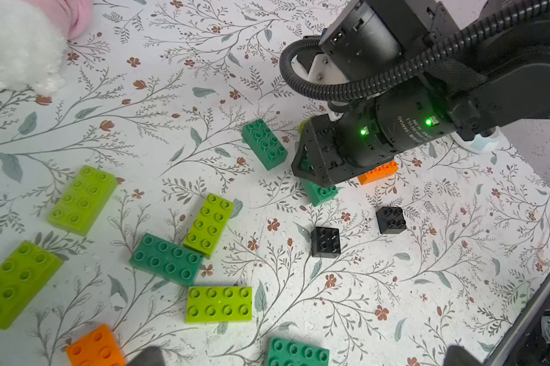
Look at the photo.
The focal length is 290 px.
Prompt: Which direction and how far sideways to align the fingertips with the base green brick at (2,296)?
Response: Left: 25.6 centimeters.

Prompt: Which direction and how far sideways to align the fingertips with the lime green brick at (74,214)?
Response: Left: 22.9 centimeters.

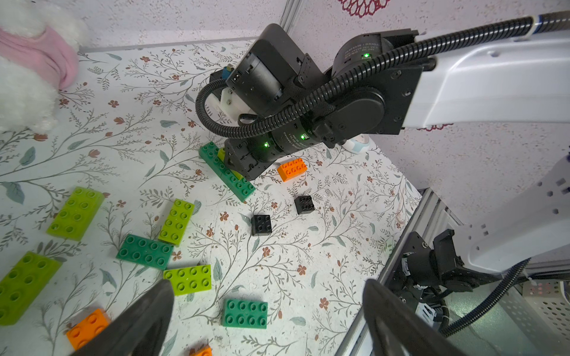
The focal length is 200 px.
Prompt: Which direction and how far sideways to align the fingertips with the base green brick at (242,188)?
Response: Left: 5.5 centimeters.

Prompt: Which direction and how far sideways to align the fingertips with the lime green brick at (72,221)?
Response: Left: 26.6 centimeters.

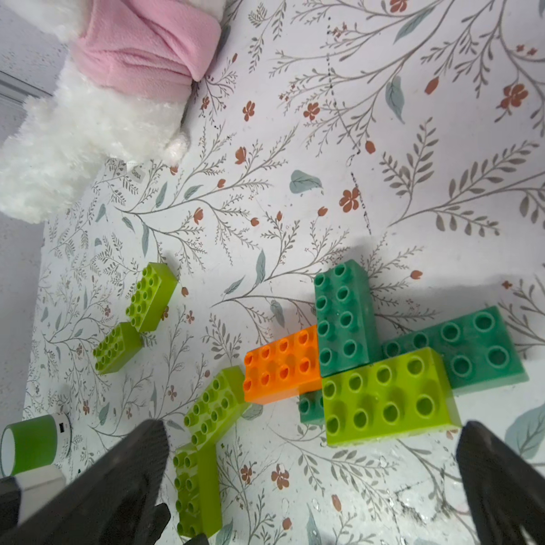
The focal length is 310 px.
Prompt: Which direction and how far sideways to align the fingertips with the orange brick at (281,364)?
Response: Left: 2.2 centimeters.

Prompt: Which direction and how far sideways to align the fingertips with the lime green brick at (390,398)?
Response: Right: 3.6 centimeters.

